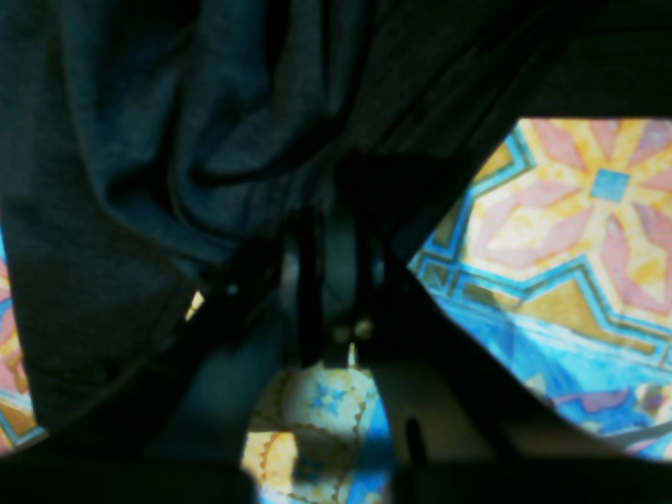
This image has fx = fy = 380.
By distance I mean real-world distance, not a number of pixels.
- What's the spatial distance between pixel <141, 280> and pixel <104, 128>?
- 4.6 centimeters.
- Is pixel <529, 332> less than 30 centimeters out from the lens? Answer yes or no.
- Yes.
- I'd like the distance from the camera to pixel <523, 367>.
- 11.7 centimeters.
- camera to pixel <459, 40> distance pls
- 9.7 centimeters.
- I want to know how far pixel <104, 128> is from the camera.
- 10.8 centimeters.
